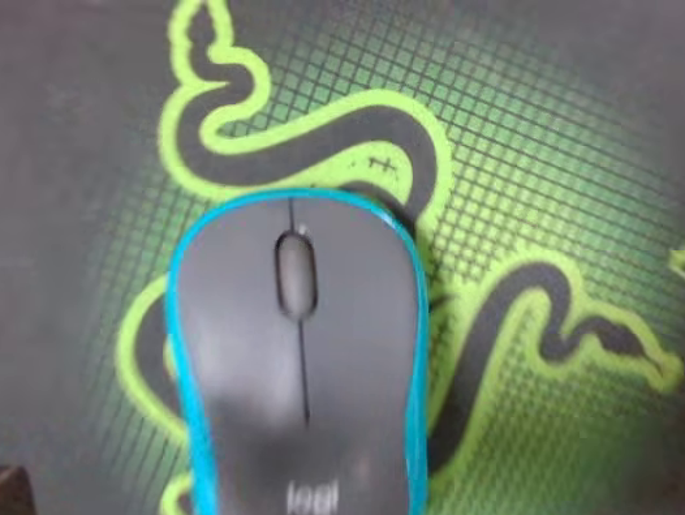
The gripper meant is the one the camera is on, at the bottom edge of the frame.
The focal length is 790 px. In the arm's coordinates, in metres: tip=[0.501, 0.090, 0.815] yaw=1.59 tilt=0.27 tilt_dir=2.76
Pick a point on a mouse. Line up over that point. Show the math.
Mouse: at (300, 383)
Where the gripper would land: (331, 433)
Offset right in the image ≈ -0.007 m
Offset up in the image ≈ 0.010 m
Image right, in the arm's axes = (cos(yaw), sin(yaw)) = (cos(1.59), sin(1.59)) = (-0.019, 1.000)
Image up, in the arm's axes = (-sin(yaw), cos(yaw)) = (-1.000, -0.019)
Move = offset right × image right + offset up × image up = -0.007 × (-0.019, 1.000) + 0.010 × (-1.000, -0.019) = (-0.010, -0.007) m
Target = tip + move = (0.501, 0.090) + (-0.010, -0.007) = (0.491, 0.083) m
Length of the move = √((-0.010)² + (-0.007)²) = 0.012 m
Lined up to begin with (within 0.02 m)? 0.012 < 0.02, so yes
